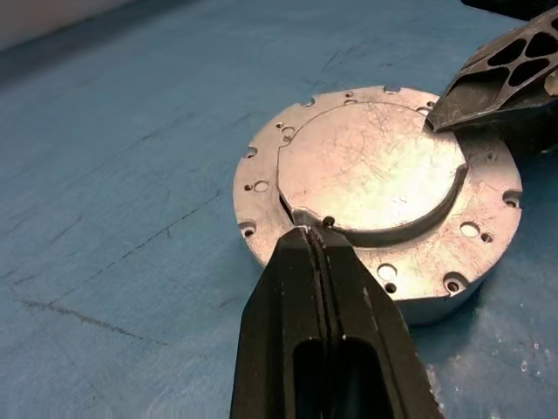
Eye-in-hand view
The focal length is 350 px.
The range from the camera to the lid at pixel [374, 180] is 11.2cm.
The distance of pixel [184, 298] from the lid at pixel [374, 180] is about 9.0cm.
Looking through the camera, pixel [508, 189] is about 10.8cm away.
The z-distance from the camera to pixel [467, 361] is 10.9cm.
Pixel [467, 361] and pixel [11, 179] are 28.7cm apart.
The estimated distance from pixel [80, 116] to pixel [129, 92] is 4.6cm.
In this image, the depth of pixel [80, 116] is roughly 28.3cm.
